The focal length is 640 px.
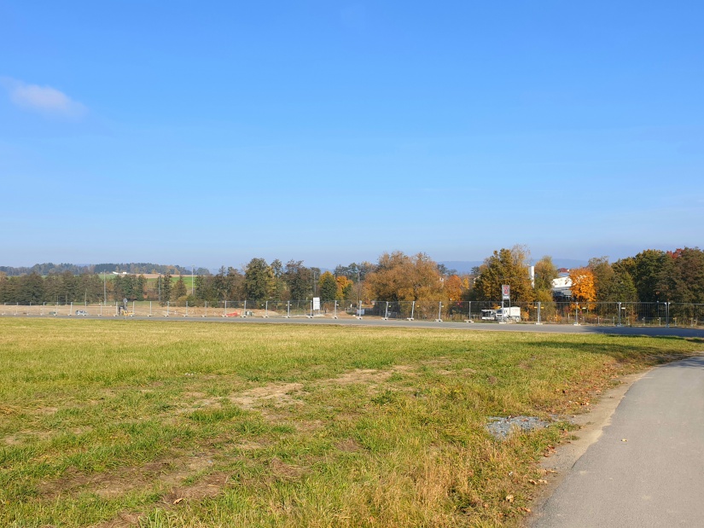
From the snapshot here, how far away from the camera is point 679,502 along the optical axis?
6.14 meters

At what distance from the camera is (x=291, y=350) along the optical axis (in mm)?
22825

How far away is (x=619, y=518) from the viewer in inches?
226

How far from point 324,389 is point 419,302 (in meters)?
50.9

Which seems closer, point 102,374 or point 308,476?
point 308,476

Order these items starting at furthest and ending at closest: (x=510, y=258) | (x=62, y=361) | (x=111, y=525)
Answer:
(x=510, y=258) > (x=62, y=361) > (x=111, y=525)

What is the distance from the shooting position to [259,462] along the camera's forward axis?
7.53m

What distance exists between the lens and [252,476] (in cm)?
693

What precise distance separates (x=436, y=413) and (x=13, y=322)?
171 feet

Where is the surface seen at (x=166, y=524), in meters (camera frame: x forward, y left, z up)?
(5.46, 1.54, -2.18)

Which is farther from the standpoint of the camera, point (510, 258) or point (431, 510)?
point (510, 258)

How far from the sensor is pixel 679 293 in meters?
66.5

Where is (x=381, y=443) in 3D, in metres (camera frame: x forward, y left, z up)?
(8.61, -0.41, -2.42)

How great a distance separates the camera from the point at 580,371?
17.6 metres

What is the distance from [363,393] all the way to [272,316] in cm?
6290

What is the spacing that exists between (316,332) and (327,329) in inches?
164

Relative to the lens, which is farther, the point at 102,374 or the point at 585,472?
the point at 102,374

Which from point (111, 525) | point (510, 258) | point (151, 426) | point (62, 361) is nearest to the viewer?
point (111, 525)

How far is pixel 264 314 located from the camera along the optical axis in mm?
76064

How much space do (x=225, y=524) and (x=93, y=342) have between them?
2338 cm

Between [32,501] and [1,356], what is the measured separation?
51.0 feet

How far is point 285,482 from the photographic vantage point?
6708mm

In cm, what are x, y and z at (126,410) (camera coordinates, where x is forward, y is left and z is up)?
(1046, 359, -235)
